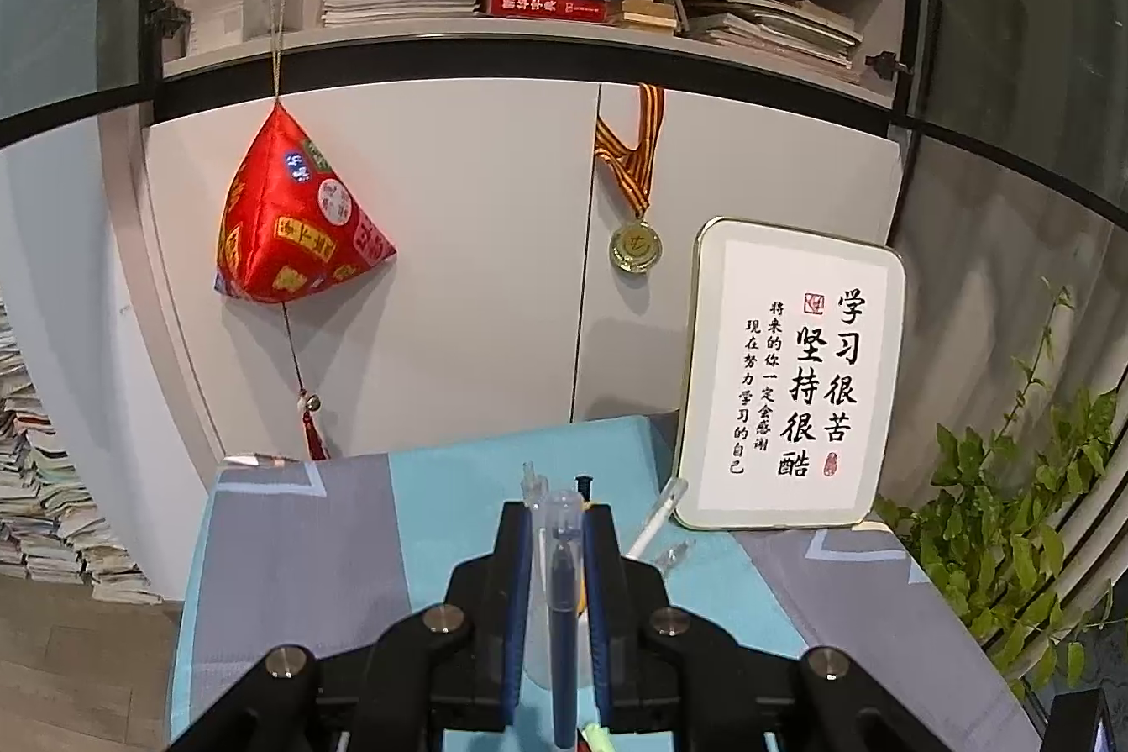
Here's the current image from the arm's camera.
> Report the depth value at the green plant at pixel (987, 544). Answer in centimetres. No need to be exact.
51
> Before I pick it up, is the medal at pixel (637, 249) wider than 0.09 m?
no
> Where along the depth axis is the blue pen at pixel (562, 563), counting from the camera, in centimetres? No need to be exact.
11
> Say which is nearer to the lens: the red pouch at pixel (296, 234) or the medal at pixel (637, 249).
red pouch
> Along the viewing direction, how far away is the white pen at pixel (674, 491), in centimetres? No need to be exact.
25
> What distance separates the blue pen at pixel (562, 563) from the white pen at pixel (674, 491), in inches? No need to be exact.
6
